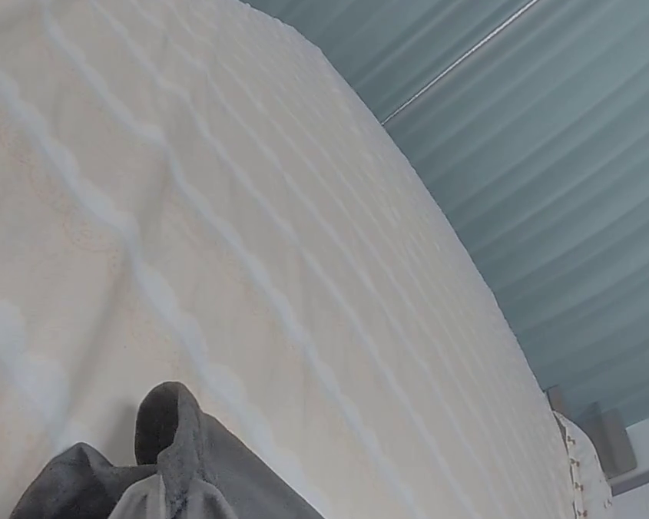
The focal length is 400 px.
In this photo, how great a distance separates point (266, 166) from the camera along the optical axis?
0.354 metres

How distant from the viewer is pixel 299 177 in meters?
0.402

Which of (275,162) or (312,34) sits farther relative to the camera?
(312,34)

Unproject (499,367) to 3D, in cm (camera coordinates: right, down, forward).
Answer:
(37.1, 21.1, 83.1)

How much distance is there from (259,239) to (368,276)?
16.6cm

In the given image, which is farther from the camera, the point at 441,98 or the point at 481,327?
the point at 441,98

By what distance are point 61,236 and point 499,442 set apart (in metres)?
0.627

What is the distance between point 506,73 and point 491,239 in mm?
593

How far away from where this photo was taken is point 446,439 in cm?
38.8

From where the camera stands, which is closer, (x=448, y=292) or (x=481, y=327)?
(x=448, y=292)

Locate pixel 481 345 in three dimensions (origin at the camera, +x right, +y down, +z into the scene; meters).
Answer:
(0.292, 0.149, 0.746)

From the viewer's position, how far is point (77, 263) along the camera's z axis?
5.56 inches

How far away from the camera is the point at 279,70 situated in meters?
0.626

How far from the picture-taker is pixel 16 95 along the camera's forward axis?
0.507 ft

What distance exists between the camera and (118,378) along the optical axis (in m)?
0.134

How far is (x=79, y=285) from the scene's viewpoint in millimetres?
137

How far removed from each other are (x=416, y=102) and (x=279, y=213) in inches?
51.92

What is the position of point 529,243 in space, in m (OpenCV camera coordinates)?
(0.786, -0.064, 1.547)

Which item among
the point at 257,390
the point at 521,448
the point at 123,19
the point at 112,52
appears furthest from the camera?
the point at 521,448

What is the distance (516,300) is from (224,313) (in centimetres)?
165.0

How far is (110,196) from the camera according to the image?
176mm

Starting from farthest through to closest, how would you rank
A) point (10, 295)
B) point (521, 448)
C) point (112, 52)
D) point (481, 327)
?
point (481, 327), point (521, 448), point (112, 52), point (10, 295)

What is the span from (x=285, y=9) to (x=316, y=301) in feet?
4.974
